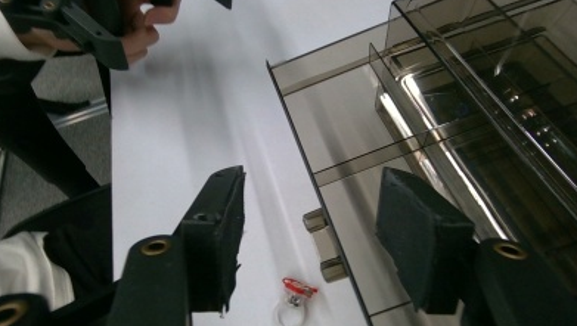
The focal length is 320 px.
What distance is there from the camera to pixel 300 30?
1.150 feet

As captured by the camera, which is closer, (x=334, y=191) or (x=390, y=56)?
(x=390, y=56)

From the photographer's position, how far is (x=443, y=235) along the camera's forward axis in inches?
2.73

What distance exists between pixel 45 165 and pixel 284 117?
400 millimetres

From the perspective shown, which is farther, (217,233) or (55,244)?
(55,244)

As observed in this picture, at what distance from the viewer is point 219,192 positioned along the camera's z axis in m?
0.09

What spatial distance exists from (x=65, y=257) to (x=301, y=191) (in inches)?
11.15

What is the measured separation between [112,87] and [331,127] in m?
0.25

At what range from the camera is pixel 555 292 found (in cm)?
5.5

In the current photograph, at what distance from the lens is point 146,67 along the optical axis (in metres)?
0.36

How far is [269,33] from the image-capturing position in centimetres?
35.5

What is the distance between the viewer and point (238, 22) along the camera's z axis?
1.220 ft

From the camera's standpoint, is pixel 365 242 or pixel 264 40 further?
pixel 264 40

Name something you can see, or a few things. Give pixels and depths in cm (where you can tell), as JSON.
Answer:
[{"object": "ring", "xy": [297, 300]}, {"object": "metal handle", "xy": [322, 245], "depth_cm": 15.4}]

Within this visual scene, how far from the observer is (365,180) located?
0.25m

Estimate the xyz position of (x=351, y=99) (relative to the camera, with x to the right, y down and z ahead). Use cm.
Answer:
(5.7, -5.8, 29.4)

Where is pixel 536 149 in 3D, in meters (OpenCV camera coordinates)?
(0.103, -0.006, 0.135)

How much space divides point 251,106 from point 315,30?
116 millimetres
